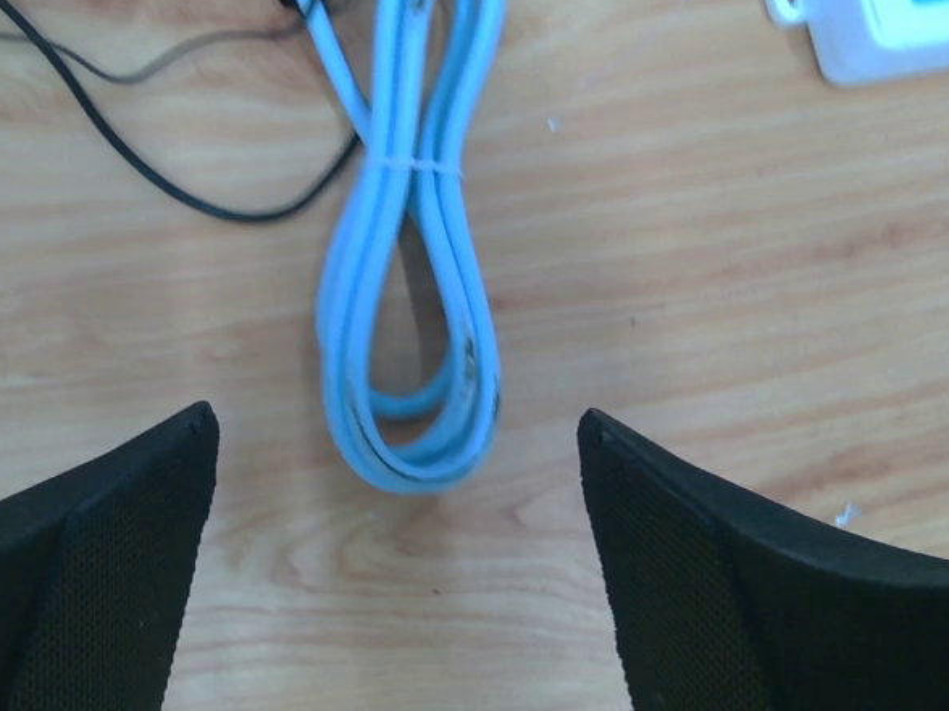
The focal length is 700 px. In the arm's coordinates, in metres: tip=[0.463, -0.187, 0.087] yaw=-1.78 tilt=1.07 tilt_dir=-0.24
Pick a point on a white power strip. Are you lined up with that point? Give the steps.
White power strip: at (914, 5)
Where the gripper would land if lowered straight down: (385, 429)
Offset right in the picture ≈ 0.169 m
Offset up in the picture ≈ 0.140 m
Picture right, in the arm's axes = (cos(yaw), sin(yaw)) = (cos(-1.78), sin(-1.78)) = (-0.208, -0.978)
Picture up, in the arm's axes = (-sin(yaw), cos(yaw)) = (0.978, -0.208)
Move = offset right × picture right + offset up × picture up = 0.169 × (-0.208, -0.978) + 0.140 × (0.978, -0.208) = (0.102, -0.194) m
Target = tip + move = (0.463, -0.187) + (0.102, -0.194) = (0.565, -0.381) m
Distance to move = √(0.102² + (-0.194)²) = 0.219 m
Lined up (within 0.02 m)? 0.219 ≥ 0.02, so no
